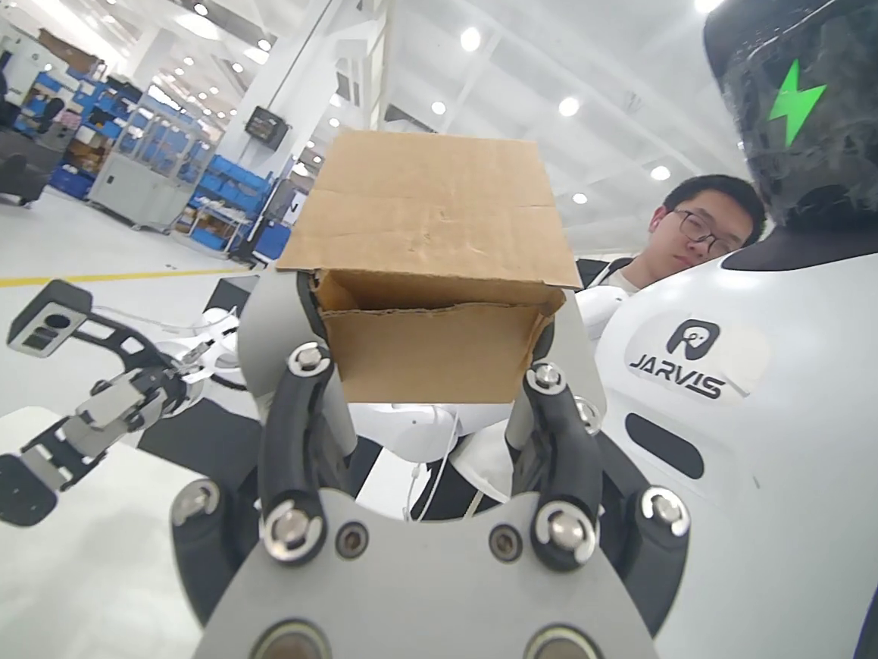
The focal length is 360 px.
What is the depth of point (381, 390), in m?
0.134
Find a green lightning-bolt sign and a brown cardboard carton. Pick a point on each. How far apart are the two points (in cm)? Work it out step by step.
Green lightning-bolt sign: at (792, 104), depth ~ 25.2 cm
Brown cardboard carton: at (435, 246), depth ~ 10.5 cm
Offset across the image ~ 30.3 cm
Depth offset = 25.2 - 10.5 = 14.7 cm
Straight-line distance = sqrt(offset across the image**2 + depth offset**2) = sqrt(30.3**2 + 14.7**2) = 33.7 cm
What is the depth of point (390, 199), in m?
0.118
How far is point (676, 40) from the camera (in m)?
3.726
